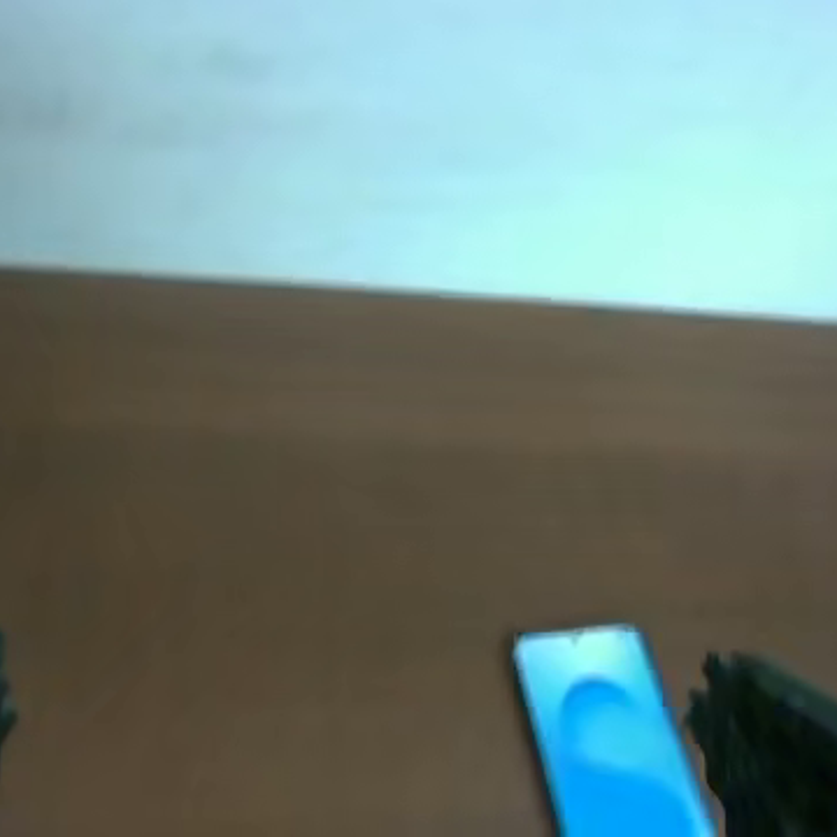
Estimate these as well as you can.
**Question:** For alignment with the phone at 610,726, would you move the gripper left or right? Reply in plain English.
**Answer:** Relative to the end effector, the phone at 610,726 falls on the right.

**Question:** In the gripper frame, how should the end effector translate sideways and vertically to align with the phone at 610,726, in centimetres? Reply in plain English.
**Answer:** In the end effector's frame, pointing the fingers straight at the phone at 610,726 calls for a shift of 12.7 centimetres to the right and 24.2 centimetres down.

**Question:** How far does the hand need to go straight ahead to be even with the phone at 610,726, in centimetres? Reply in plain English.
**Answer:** Moving straight along its axis, the tool tip reaches the level of the phone at 610,726 after 20.9 centimetres.

